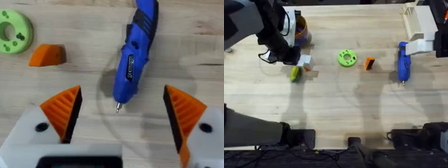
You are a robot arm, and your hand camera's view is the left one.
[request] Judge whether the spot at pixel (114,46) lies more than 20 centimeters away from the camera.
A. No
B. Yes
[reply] B
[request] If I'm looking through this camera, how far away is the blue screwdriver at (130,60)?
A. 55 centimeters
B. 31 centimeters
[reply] B
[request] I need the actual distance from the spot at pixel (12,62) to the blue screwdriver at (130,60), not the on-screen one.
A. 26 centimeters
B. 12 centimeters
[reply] A
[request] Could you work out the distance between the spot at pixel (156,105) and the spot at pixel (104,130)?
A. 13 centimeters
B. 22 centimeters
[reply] A
